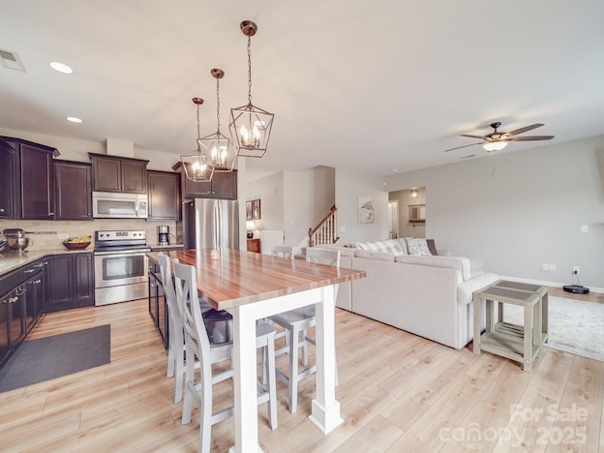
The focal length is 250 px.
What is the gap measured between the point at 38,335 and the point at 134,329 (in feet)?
3.34

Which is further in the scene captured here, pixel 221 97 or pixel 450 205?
pixel 450 205

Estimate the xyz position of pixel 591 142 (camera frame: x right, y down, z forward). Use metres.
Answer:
(5.05, -1.46, 4.45)

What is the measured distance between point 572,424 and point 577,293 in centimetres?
408

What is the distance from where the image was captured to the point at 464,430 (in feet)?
5.04

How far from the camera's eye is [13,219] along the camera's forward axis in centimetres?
324

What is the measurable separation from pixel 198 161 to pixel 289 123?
56.5 inches

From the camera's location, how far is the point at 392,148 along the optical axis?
16.4 ft

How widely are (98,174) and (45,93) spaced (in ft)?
4.78

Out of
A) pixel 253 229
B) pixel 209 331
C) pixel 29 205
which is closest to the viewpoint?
pixel 209 331

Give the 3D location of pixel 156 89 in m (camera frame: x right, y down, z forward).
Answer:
(-1.52, -1.43, 2.64)

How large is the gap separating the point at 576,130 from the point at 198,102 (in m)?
5.70

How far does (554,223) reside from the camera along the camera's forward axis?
16.0ft

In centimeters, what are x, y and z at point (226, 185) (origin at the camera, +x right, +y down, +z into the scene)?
(-150, -81, 500)

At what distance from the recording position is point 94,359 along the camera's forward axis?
7.71ft

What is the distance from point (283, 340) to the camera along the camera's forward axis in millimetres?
2694

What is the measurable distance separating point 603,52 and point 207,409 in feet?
13.3

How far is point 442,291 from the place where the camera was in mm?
2527

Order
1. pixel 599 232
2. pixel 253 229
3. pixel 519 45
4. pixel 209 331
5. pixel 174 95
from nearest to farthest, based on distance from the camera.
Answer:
pixel 209 331 → pixel 519 45 → pixel 174 95 → pixel 599 232 → pixel 253 229

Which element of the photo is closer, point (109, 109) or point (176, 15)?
point (176, 15)

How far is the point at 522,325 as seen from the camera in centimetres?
283

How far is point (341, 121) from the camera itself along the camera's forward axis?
3.63 m

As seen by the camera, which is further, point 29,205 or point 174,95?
point 29,205
